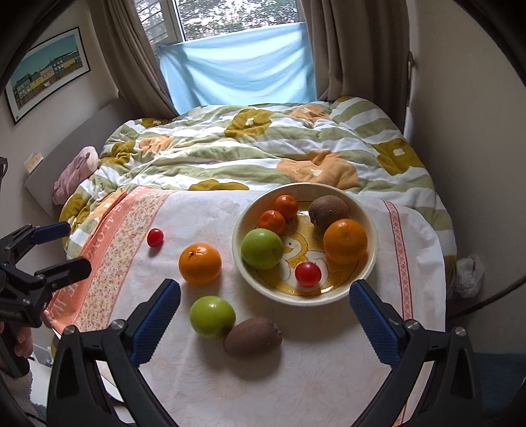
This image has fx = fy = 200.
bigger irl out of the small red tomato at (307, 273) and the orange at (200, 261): the orange
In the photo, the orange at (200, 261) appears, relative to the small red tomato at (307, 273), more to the left.
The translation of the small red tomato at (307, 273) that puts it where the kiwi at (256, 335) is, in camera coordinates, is 6.0 cm to the left, 6.0 cm down and 3.9 cm back.
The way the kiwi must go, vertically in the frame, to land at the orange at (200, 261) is up.
